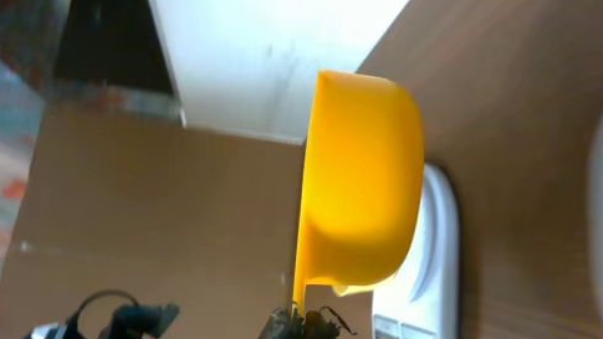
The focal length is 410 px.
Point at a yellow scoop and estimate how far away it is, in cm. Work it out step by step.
Location: (364, 140)
Endpoints: (303, 190), (419, 200)
Apparent span = √((419 − 303)² + (200 − 190)²) = 116 px
True span ≈ 2.8 cm
Distance from the camera = focal length × true span ÷ apparent span = 410 × 2.8 ÷ 116 = 9.9 cm
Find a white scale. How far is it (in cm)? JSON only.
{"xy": [414, 301], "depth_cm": 37.4}
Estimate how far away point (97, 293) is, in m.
1.08
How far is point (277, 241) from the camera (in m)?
1.18
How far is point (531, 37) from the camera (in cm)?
30.4
